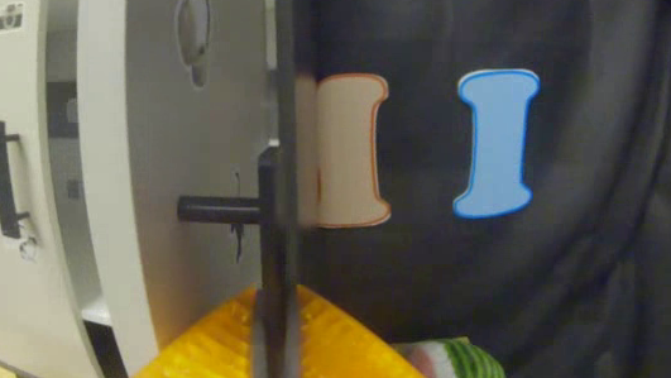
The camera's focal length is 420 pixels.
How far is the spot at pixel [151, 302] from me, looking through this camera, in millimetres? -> Looks like 111 mm.
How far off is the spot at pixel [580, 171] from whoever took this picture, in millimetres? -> Roughly 688 mm.
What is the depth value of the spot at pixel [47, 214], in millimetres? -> Estimated at 369 mm.
